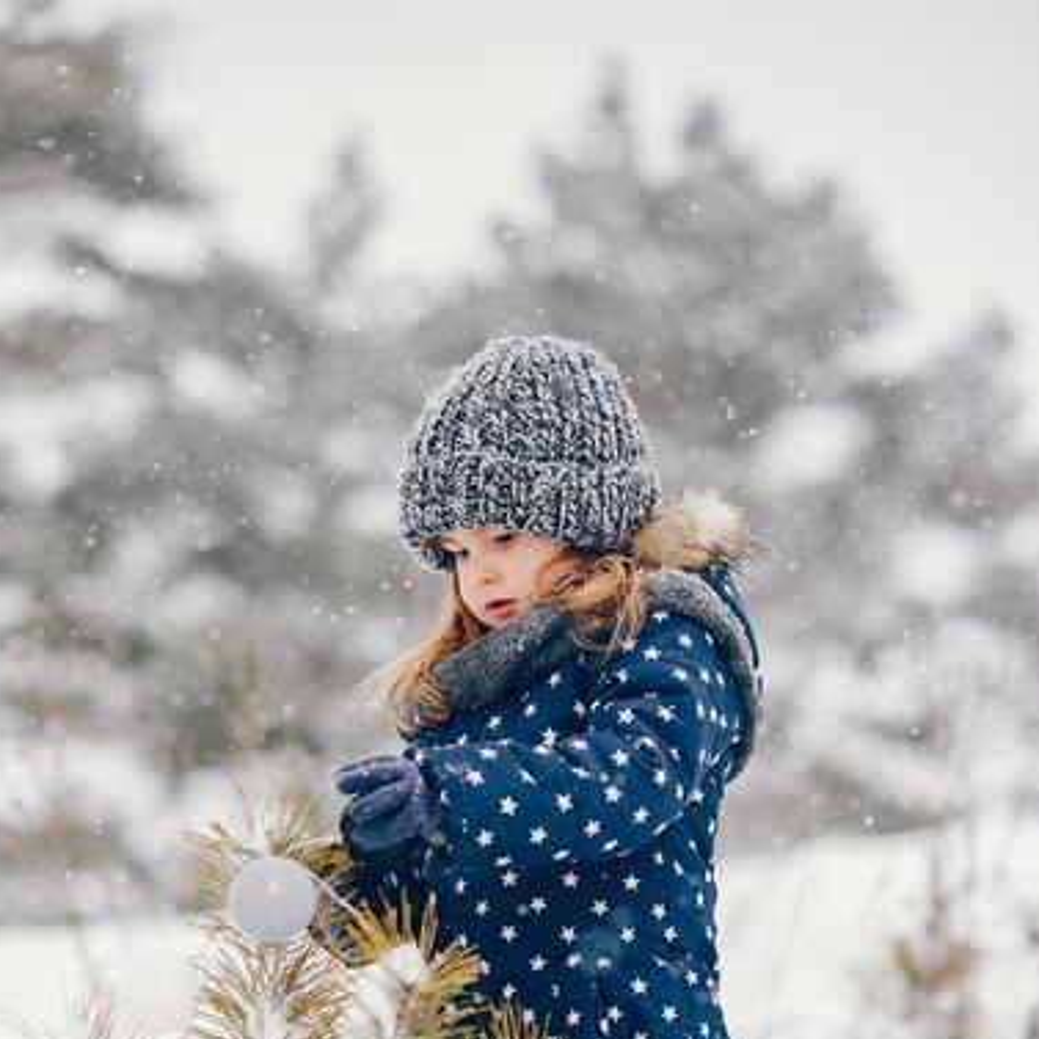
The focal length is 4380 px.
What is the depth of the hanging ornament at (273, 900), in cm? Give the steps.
Endpoints: (227, 902), (319, 902)
Physical size ≈ 7.2 cm
Apparent size = 319 - 227 = 92 px
Distance = focal length * physical size / apparent size = 4380 * 7.2 / 92 = 342.8 cm
